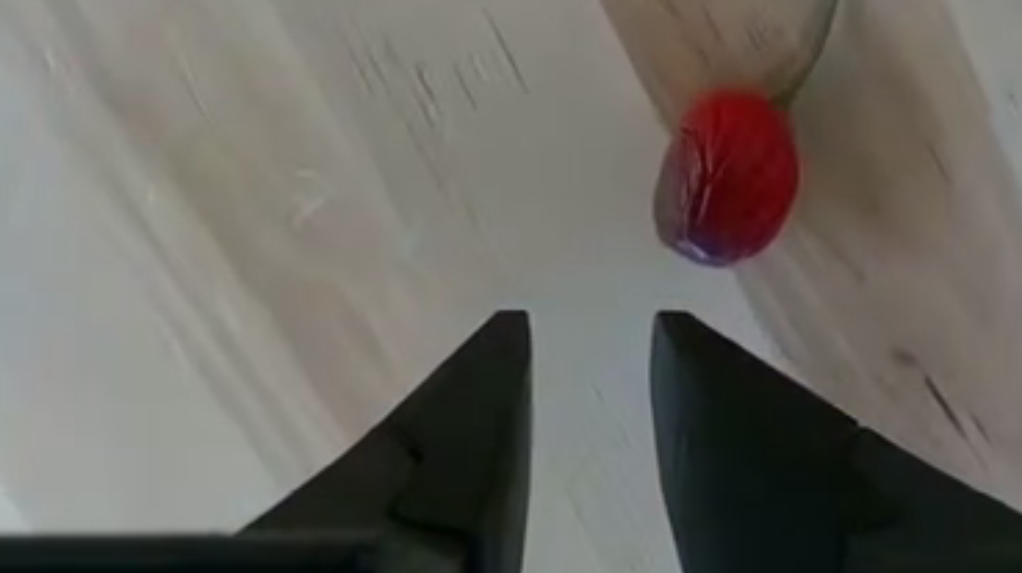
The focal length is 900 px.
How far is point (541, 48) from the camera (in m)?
0.134
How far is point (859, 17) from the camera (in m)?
0.131
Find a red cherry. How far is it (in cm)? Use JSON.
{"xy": [729, 175], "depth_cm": 12.8}
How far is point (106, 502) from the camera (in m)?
0.161
